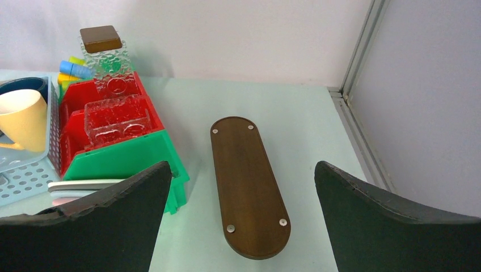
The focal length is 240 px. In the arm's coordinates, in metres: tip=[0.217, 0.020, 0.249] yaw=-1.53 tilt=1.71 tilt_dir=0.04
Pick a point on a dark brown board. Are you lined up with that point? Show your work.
Dark brown board: pixel (253, 208)
Where the gripper would land if it went straight down: below the image
Error right in the image ≈ 0.021 m
Error up in the image ≈ 0.112 m
Image right, in the arm's axes = (cos(yaw), sin(yaw)) = (cos(-1.53), sin(-1.53)) = (0.041, -0.999)
Image up, in the arm's axes = (-sin(yaw), cos(yaw)) = (0.999, 0.041)
Move = error right × image right + error up × image up = 0.021 × (0.041, -0.999) + 0.112 × (0.999, 0.041) = (0.113, -0.016) m
New position = tip + move = (0.217, 0.020) + (0.113, -0.016) = (0.330, 0.004) m
Distance to move = √(0.113² + (-0.016)²) = 0.114 m
Lined up (within 0.02 m)? 0.114 ≥ 0.02, so no
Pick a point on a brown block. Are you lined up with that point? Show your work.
Brown block: pixel (101, 39)
Where the gripper would land if it went straight down: below the image
Error right in the image ≈ -0.261 m
Error up in the image ≈ 0.352 m
Image right, in the arm's axes = (cos(yaw), sin(yaw)) = (cos(-1.53), sin(-1.53)) = (0.041, -0.999)
Image up, in the arm's axes = (-sin(yaw), cos(yaw)) = (0.999, 0.041)
Move = error right × image right + error up × image up = -0.261 × (0.041, -0.999) + 0.352 × (0.999, 0.041) = (0.341, 0.275) m
New position = tip + move = (0.217, 0.020) + (0.341, 0.275) = (0.558, 0.295) m
Distance to move = √(0.341² + 0.275²) = 0.438 m
Lined up (within 0.02 m)? 0.438 ≥ 0.02, so no
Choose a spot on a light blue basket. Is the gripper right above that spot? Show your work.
Light blue basket: pixel (29, 168)
Where the gripper would land if it went straight down: below the image
Error right in the image ≈ -0.329 m
Error up in the image ≈ 0.145 m
Image right, in the arm's axes = (cos(yaw), sin(yaw)) = (cos(-1.53), sin(-1.53)) = (0.041, -0.999)
Image up, in the arm's axes = (-sin(yaw), cos(yaw)) = (0.999, 0.041)
Move = error right × image right + error up × image up = -0.329 × (0.041, -0.999) + 0.145 × (0.999, 0.041) = (0.131, 0.335) m
New position = tip + move = (0.217, 0.020) + (0.131, 0.335) = (0.348, 0.355) m
Distance to move = √(0.131² + 0.335²) = 0.360 m
Lined up (within 0.02 m)? 0.360 ≥ 0.02, so no
